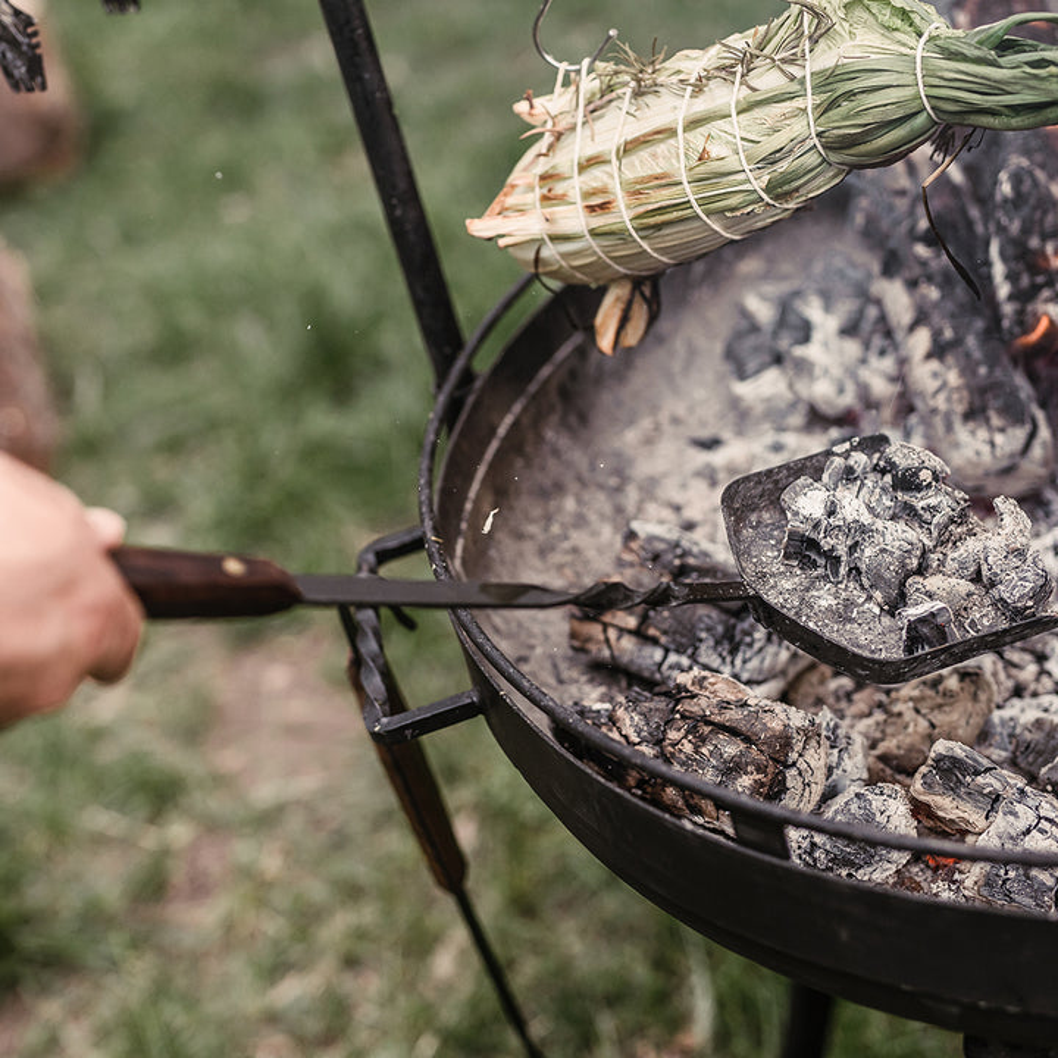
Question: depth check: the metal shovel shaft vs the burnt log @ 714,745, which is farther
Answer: The burnt log.

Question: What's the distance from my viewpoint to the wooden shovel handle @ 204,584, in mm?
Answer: Roughly 739 millimeters.

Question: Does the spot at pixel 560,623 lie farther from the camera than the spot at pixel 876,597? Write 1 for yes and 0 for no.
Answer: 1

